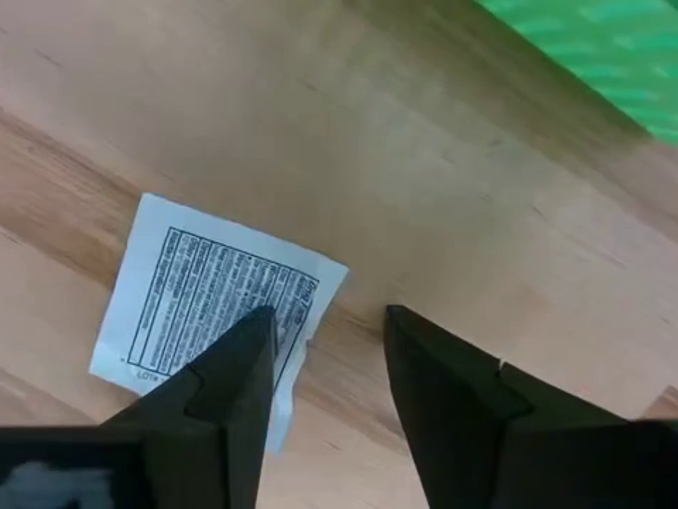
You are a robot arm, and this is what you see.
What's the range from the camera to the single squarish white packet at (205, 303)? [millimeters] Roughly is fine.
103
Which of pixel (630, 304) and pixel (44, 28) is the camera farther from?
pixel (630, 304)
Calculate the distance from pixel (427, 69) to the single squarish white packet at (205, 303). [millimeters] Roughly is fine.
70
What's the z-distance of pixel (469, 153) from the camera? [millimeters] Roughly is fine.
103
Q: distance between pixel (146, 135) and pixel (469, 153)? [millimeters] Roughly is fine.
70
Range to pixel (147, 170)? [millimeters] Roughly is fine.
95
